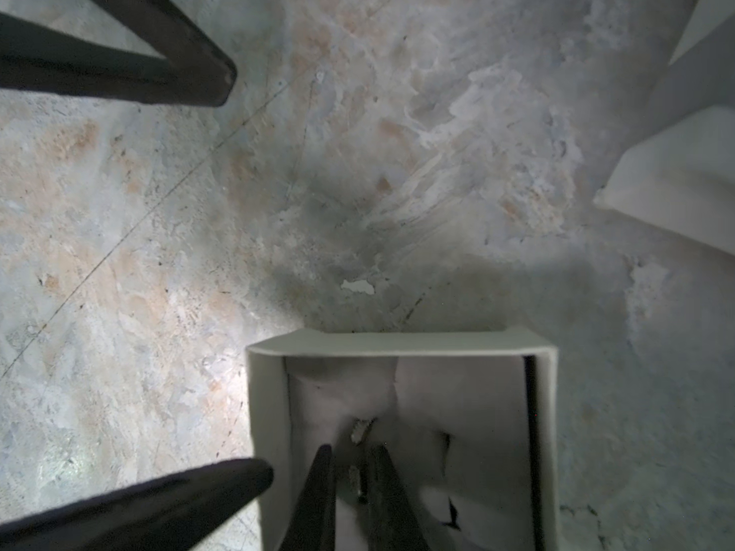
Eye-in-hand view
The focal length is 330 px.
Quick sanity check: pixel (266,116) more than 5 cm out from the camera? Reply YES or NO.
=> YES
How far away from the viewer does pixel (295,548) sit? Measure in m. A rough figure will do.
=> The camera is 0.06 m from pixel (295,548).
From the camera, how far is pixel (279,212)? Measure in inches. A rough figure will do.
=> Somewhere near 5 in.
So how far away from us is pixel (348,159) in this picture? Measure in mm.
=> That's 117 mm.
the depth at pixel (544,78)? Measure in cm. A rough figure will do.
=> 11 cm from the camera.
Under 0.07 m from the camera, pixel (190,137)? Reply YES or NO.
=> NO
